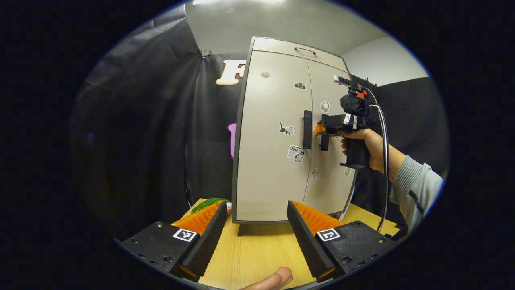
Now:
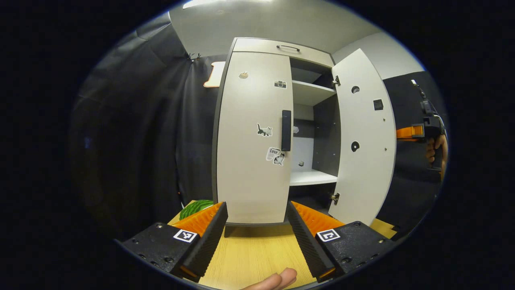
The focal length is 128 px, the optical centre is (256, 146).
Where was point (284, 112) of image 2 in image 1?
[305, 112]
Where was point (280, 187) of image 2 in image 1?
[299, 185]
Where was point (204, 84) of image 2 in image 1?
[216, 81]
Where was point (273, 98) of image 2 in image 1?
[294, 98]
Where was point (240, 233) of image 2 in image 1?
[254, 231]
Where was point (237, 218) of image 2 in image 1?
[254, 215]
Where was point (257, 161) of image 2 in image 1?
[279, 158]
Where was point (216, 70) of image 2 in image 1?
[228, 68]
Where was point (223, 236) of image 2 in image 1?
[234, 234]
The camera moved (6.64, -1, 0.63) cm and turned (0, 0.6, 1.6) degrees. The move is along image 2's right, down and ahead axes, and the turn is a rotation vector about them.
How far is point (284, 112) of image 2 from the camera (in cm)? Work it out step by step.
Same point in image 1: (305, 112)
Lens distortion: too large to triangulate
Depth: about 37.1 cm
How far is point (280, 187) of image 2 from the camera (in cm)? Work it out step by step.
Same point in image 1: (299, 185)
Lens distortion: too large to triangulate
Depth: about 41.7 cm
